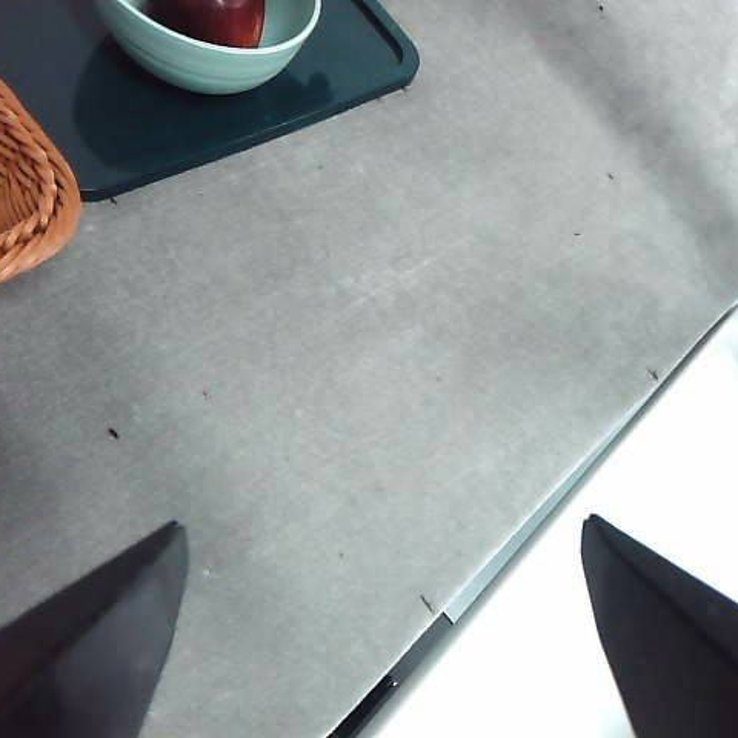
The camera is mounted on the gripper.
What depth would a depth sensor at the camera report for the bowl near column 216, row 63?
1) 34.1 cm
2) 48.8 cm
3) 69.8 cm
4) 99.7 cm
1
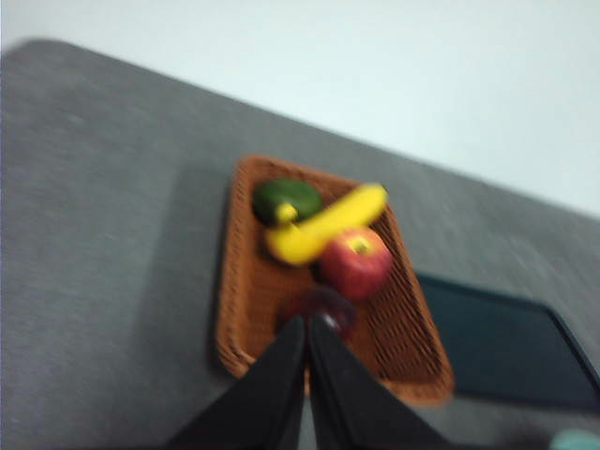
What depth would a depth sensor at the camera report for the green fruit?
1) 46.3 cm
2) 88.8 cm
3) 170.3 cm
1
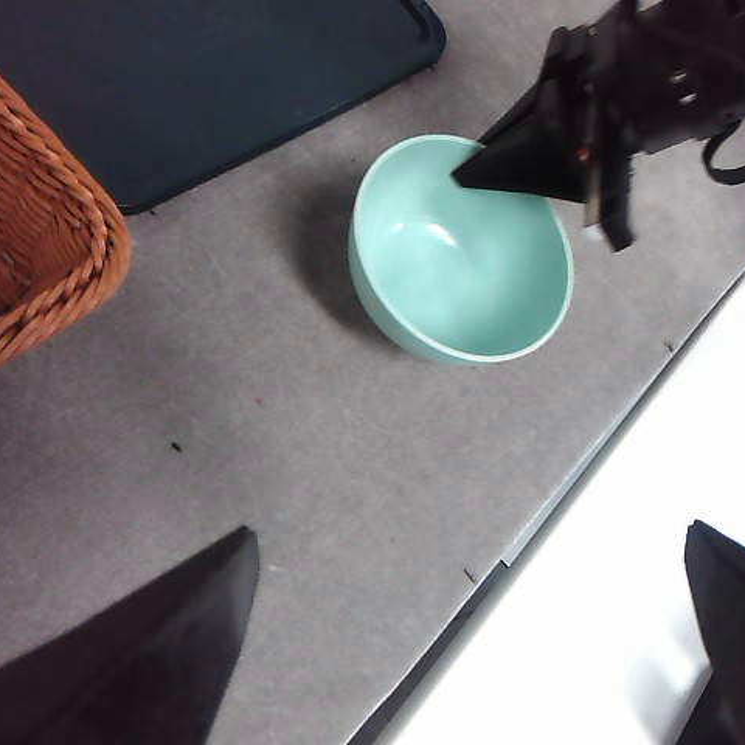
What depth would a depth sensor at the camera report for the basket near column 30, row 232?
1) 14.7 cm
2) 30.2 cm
2
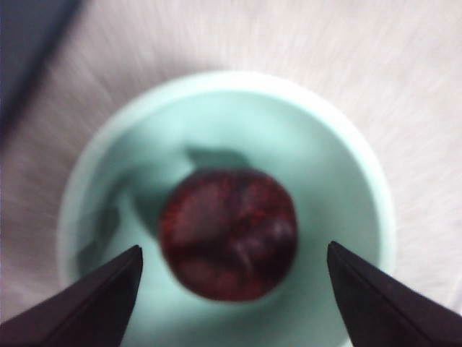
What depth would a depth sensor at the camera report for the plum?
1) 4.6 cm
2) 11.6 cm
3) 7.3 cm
2
